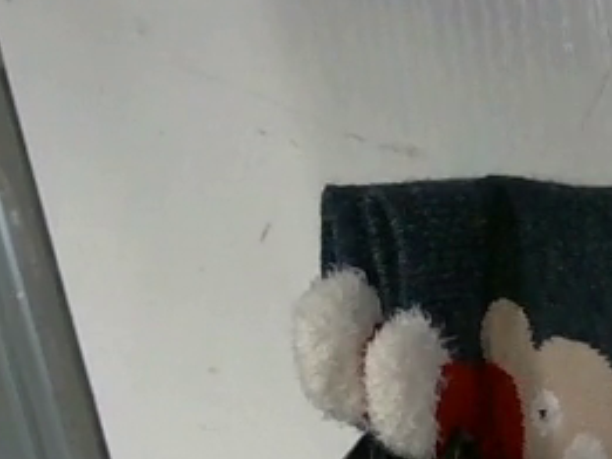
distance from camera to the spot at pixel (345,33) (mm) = 169
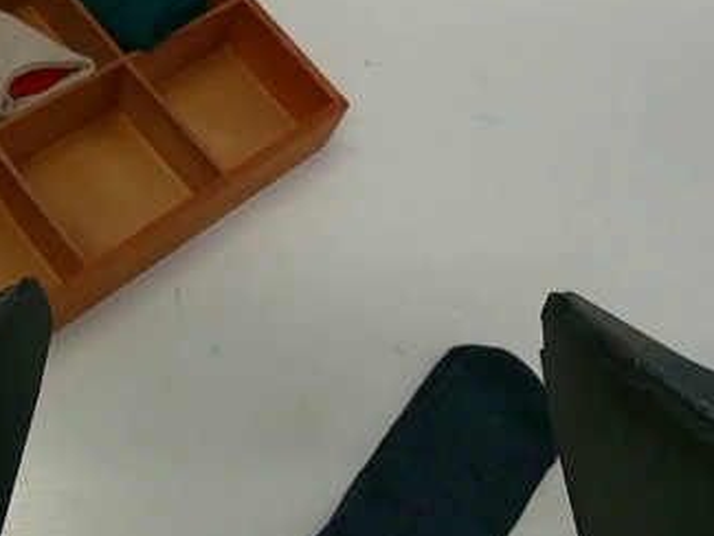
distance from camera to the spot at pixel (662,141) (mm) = 622
